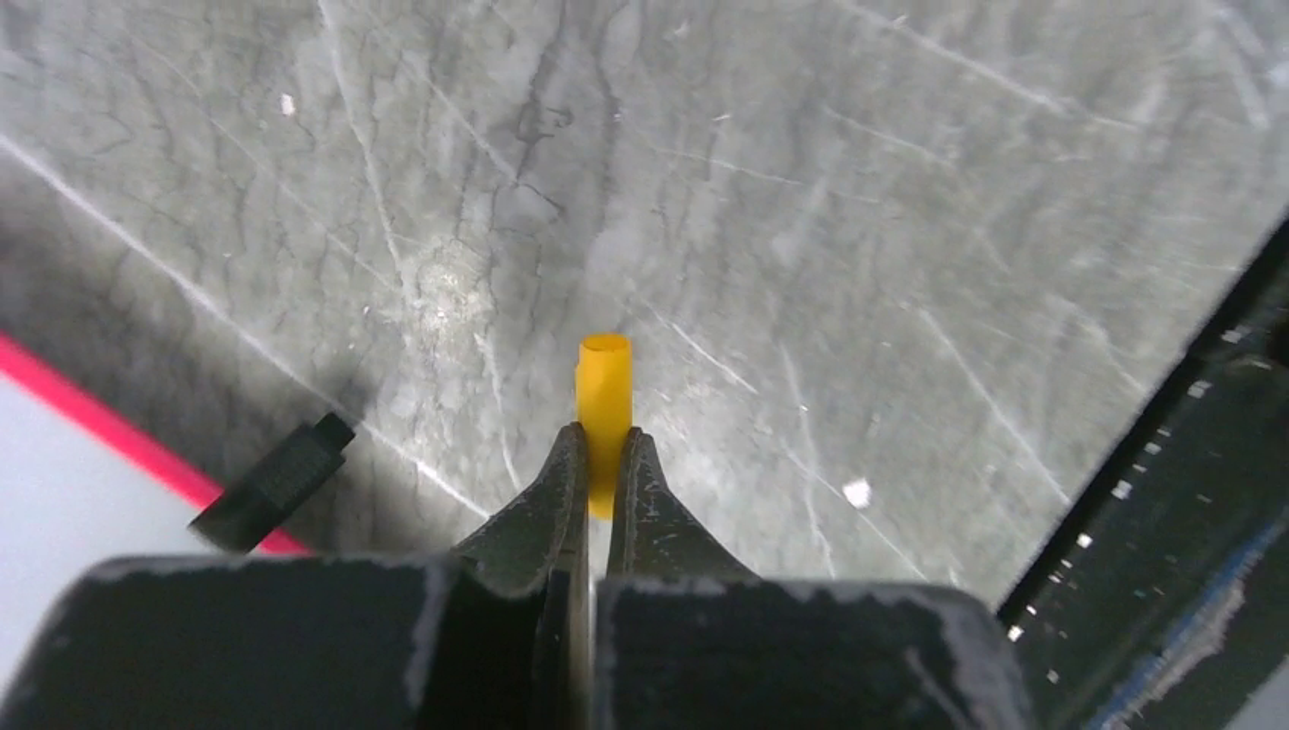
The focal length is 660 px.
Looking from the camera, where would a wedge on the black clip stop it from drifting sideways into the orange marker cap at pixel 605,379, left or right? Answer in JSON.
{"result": "right"}
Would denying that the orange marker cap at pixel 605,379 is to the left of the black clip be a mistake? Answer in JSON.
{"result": "no"}
